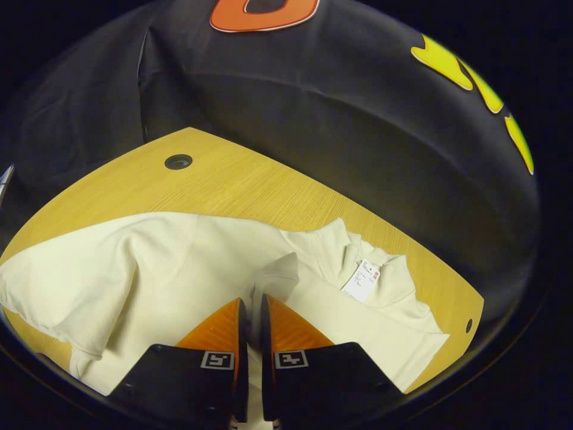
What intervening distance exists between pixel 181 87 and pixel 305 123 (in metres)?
0.37

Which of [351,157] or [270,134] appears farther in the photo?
[270,134]

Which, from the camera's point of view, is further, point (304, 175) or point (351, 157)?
point (304, 175)

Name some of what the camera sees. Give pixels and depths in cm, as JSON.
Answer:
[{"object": "cloth", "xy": [277, 275], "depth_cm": 17.4}, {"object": "wooden table", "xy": [240, 179], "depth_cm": 31.3}, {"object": "cream short-sleeved garment", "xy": [169, 263], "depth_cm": 16.9}]

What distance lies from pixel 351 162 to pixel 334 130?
2.74 inches

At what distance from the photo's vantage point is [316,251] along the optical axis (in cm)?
23.6

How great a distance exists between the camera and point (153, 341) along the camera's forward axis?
0.11m

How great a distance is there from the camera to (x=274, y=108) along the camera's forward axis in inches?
12.25

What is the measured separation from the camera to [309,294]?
190 millimetres

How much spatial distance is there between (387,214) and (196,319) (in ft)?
1.20

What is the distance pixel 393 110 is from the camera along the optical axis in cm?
22.1

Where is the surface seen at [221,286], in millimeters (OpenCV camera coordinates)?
(-63, 82, 173)

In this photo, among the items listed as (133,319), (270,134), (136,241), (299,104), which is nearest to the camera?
(133,319)

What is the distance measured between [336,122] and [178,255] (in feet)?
1.06

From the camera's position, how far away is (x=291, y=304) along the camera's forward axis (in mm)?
176

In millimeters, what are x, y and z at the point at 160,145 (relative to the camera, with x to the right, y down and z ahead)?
(-275, -183, 336)

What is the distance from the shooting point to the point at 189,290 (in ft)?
0.52

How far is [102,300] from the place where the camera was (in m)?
0.10
